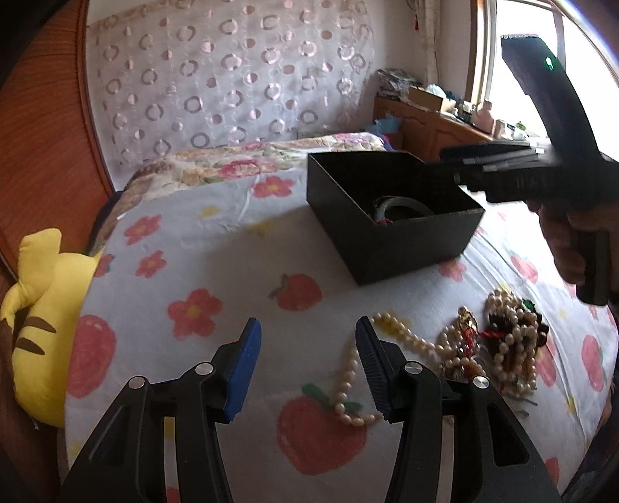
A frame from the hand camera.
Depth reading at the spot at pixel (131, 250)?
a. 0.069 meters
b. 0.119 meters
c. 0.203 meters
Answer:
c
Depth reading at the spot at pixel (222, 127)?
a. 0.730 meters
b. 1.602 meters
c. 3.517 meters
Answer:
b
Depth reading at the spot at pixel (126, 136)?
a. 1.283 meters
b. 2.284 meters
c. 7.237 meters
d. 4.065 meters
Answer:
a
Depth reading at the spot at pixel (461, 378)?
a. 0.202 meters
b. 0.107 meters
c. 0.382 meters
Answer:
b
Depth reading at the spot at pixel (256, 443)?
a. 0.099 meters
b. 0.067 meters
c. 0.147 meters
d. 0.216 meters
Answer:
a
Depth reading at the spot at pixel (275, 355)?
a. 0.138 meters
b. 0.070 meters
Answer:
a
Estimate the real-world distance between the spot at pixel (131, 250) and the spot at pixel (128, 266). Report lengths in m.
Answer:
0.026 meters
